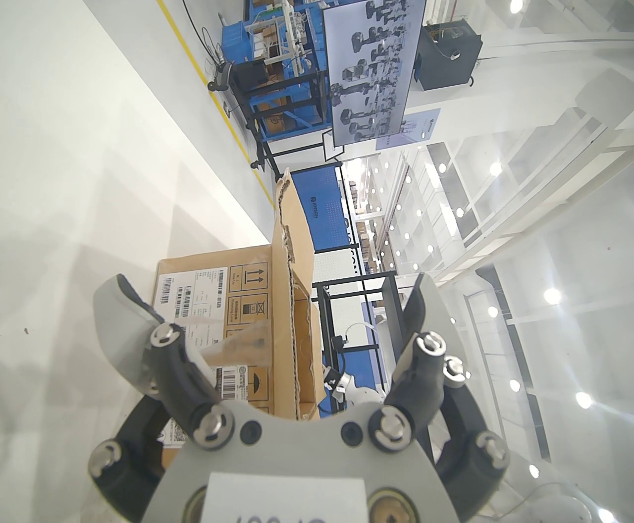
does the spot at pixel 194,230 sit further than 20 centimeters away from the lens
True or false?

true

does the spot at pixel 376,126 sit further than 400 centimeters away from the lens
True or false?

false

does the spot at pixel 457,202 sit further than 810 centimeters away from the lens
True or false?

false

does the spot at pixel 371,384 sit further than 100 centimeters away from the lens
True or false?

true

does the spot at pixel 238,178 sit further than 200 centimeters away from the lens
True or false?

true

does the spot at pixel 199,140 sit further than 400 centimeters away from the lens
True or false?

false

